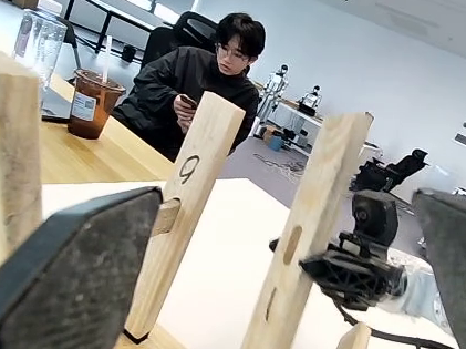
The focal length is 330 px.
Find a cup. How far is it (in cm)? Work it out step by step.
Location: (95, 99)
Endpoints: (75, 134), (101, 78)
Apparent span = sqrt((101 - 75)^2 + (134 - 78)^2) = 62 px
Real span ≈ 12.4 cm
Depth = focal length * real span / apparent span = 330 * 12.4 / 62 = 66.0 cm
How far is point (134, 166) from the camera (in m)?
0.672
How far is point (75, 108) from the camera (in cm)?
65.7
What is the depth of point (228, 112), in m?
0.241
